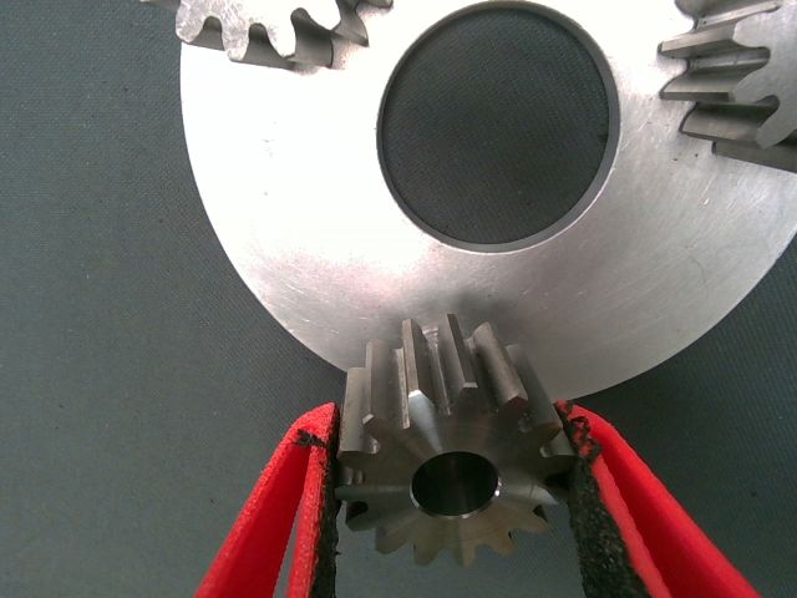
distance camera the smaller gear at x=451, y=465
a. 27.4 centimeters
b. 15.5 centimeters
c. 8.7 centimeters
c.
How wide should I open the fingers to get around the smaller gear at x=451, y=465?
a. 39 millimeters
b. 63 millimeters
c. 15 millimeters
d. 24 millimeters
a.
